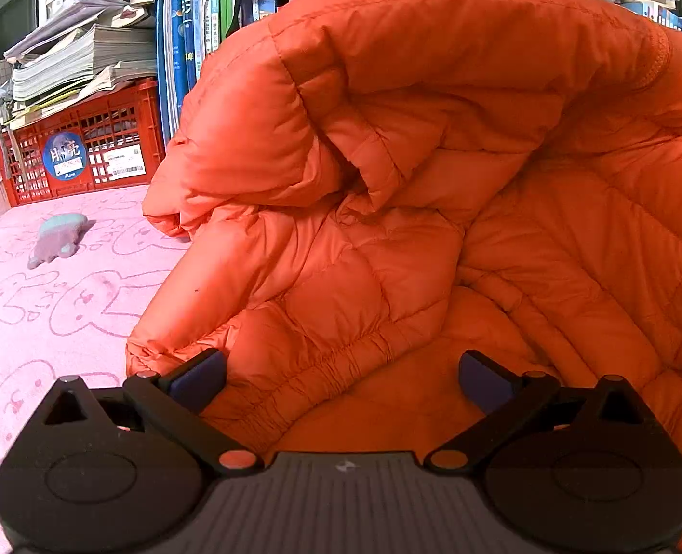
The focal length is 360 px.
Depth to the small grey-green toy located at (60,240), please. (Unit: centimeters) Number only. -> 27.9
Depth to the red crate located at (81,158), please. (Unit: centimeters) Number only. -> 39.4
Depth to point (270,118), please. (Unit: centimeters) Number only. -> 13.6
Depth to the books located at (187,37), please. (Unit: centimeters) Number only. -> 33.5
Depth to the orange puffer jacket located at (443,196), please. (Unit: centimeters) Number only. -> 19.9
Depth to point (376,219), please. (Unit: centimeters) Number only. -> 21.0
